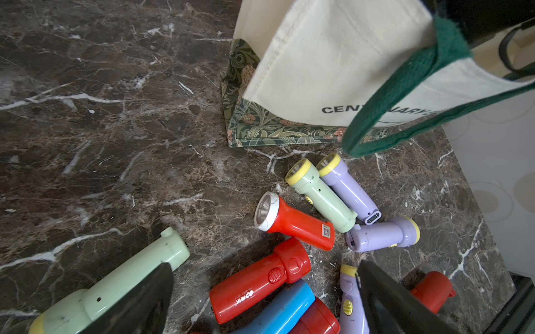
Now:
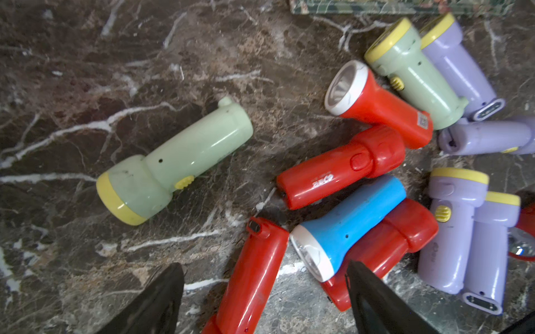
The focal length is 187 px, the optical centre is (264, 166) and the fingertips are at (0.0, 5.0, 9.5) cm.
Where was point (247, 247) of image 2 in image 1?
out of view
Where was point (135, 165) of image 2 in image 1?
[72, 308]
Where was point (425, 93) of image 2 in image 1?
[328, 208]
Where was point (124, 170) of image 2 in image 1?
[61, 316]
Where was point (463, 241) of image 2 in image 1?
[363, 332]
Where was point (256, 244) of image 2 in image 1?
out of view
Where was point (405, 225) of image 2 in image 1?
[314, 326]
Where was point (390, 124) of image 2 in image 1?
[301, 237]
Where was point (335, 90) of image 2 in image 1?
[261, 209]
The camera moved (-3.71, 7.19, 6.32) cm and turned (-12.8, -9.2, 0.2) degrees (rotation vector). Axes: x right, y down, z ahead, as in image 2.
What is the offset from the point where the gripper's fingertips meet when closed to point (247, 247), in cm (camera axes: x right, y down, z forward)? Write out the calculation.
Match in image 1: out of view, so can't triangulate
Depth by eye ≈ 16.2 cm
Right of the camera ≈ -1.5 cm
Down from the camera ≈ 6.5 cm
Offset = (right, down, depth) − fingertips = (-1.5, 6.5, 16.2) − (0.0, 5.0, 9.5) = (-1.5, 1.5, 6.7) cm
Between the fingers? no
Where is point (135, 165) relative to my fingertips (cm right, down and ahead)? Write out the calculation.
Match in image 1: (72, 308)
Lens distortion: small, but non-square pixels can throw off triangulation
Depth by eye ≈ 13.6 cm
Right of the camera = (x − centre x) × depth ÷ focal length = (135 − 264) × 13.6 ÷ 187 = -9.4 cm
Down from the camera = (y − centre y) × depth ÷ focal length = (165 − 166) × 13.6 ÷ 187 = -0.1 cm
Offset = (right, down, depth) − fingertips = (-9.4, -0.1, 13.6) − (0.0, 5.0, 9.5) = (-9.4, -5.1, 4.1) cm
Between the fingers? no
